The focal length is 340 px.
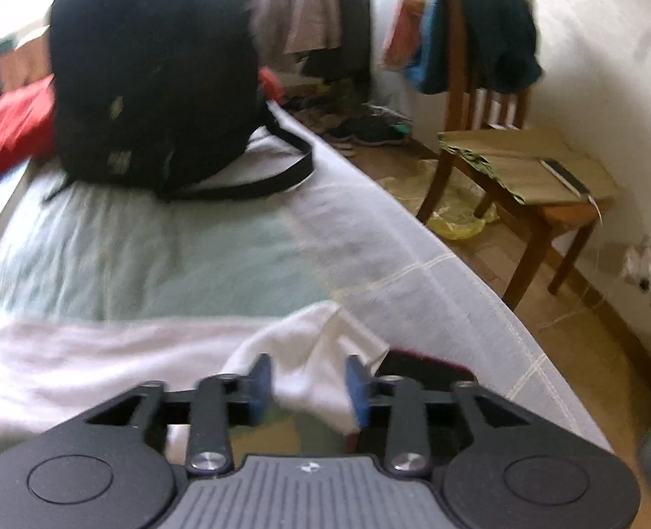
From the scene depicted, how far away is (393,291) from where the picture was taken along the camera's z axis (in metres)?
0.281

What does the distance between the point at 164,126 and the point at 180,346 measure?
0.886ft

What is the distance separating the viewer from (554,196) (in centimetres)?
60.3

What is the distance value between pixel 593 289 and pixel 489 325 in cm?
99.1

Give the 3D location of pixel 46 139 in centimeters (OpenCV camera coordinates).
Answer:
(-54.5, -26.1, 46.8)

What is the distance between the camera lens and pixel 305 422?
0.195 meters

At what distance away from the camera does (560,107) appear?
81.6 cm

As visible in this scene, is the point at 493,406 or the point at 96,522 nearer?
the point at 96,522

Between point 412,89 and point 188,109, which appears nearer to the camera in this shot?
point 188,109

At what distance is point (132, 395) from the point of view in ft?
0.244

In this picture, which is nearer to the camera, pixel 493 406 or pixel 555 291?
pixel 493 406

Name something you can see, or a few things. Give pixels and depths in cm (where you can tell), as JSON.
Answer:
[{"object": "wooden chair", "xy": [529, 266], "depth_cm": 67.0}, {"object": "sleeve cuff", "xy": [317, 359]}, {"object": "dark phone", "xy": [426, 368], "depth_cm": 22.0}, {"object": "black backpack", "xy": [153, 86], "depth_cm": 32.2}]

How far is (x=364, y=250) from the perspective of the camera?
12.37 inches

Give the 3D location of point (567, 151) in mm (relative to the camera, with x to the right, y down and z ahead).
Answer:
(715, -342, 772)

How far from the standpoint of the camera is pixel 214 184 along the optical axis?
394 millimetres

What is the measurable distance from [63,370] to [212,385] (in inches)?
8.43

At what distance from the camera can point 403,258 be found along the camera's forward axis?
1.029ft

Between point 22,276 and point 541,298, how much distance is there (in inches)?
49.11
